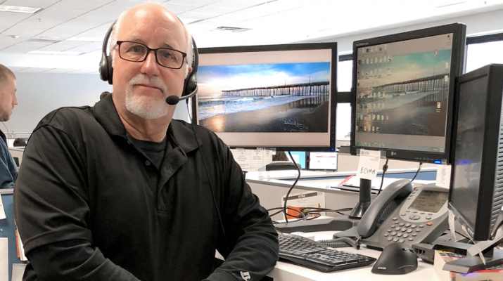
<question>Tell me the actual length of the black desk phone. Measure in m.</question>
<answer>0.26</answer>
<question>how wide the computer monitor located at (269, 96) is? Measure in m.</question>
<answer>0.44</answer>
<question>Who's farther from the camera here, the black desk phone or the computer monitor located at (269, 96)?</question>
<answer>computer monitor</answer>
<question>Where along the depth axis is the monitor stand located at (335, 221), counting from the camera? Measure in m.</question>
<answer>2.22</answer>
<question>How far off is the black desk phone located at (405, 216) from the computer monitor located at (269, 96)? Measure in m.</question>
<answer>0.60</answer>
